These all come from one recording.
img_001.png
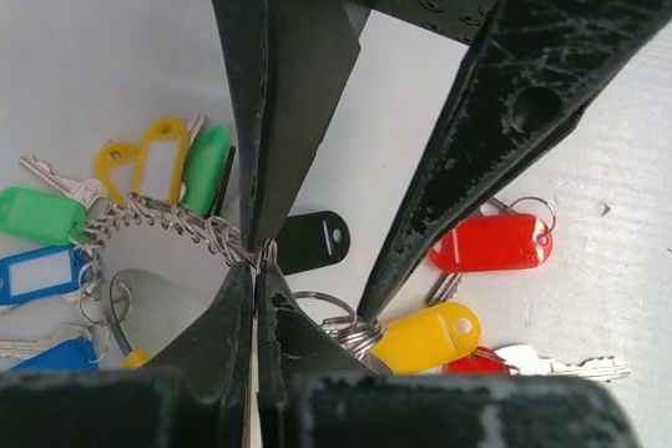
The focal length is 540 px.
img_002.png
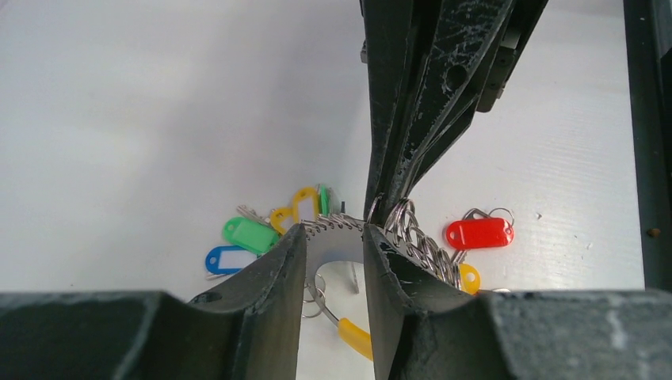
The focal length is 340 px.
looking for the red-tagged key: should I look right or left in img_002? right
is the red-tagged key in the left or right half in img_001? right
